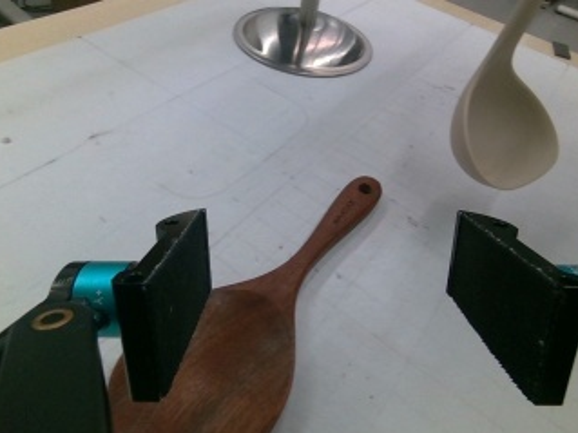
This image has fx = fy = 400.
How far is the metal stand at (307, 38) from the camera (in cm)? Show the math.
True size ≈ 14.3 cm
Edge pixels: (234, 38), (365, 38)
Size in pixels = 365 − 234 = 131 px
Depth = focal length × true size ÷ size in pixels = 400 × 14.3 ÷ 131 = 43.7 cm
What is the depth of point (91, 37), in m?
0.366
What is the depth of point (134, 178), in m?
0.261
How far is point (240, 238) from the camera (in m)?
0.242
